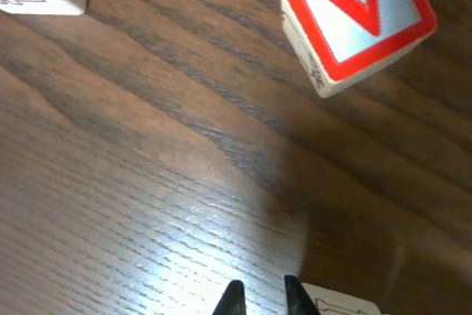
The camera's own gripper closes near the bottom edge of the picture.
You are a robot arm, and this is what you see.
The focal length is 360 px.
lateral gap from the gripper to the cube seen at column 354, row 23 (inches; use signs: + is right): 1
up-down alignment to the cube seen at column 354, row 23, tool frame (inches; positive means up): 3
forward gap from fingertips along the approach axis to the cube seen at column 354, row 23 (inches): 1
